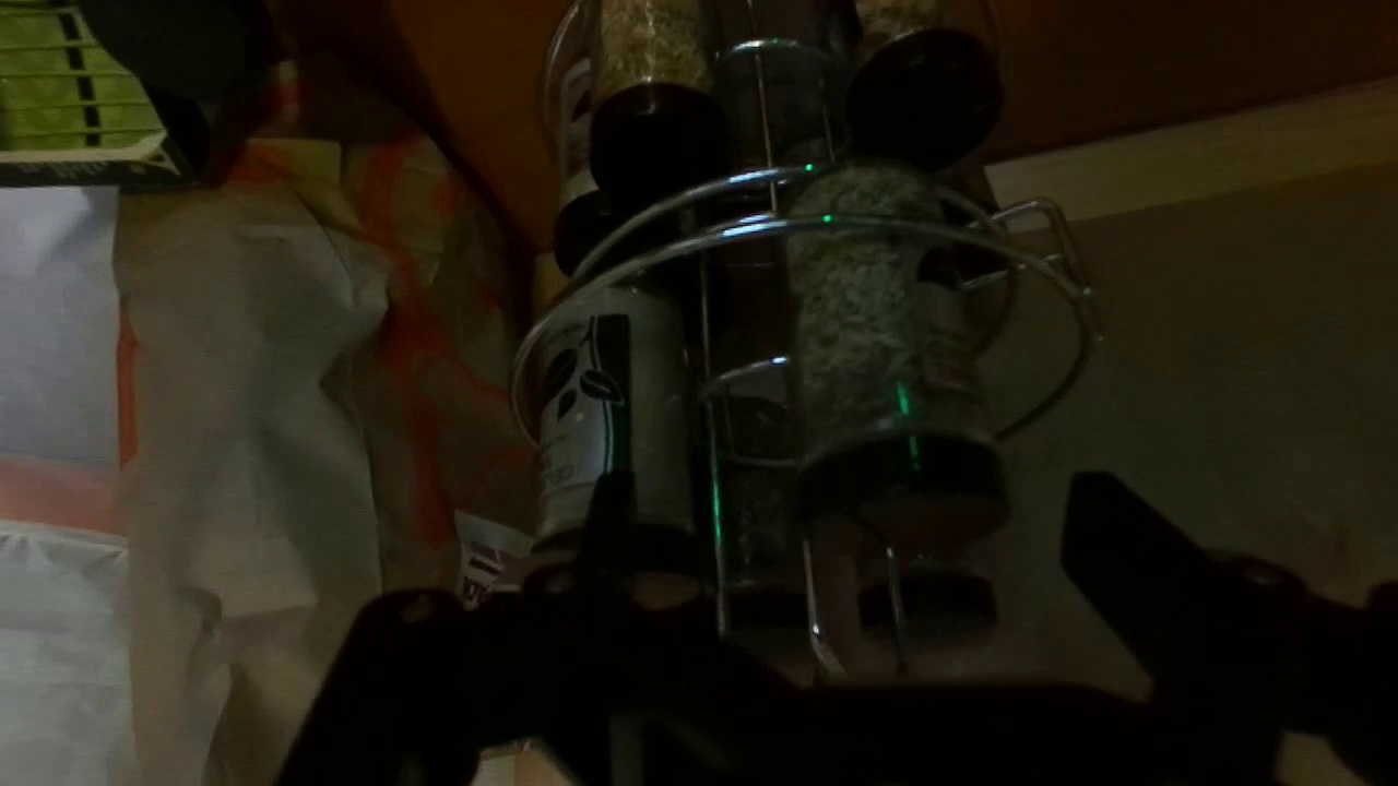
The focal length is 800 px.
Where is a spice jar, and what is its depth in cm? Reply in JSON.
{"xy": [658, 121], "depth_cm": 24.5}
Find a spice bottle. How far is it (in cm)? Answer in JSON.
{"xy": [924, 99], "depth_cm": 24.5}
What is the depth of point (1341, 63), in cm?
35.6
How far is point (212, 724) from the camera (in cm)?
21.2
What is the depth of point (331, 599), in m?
0.233
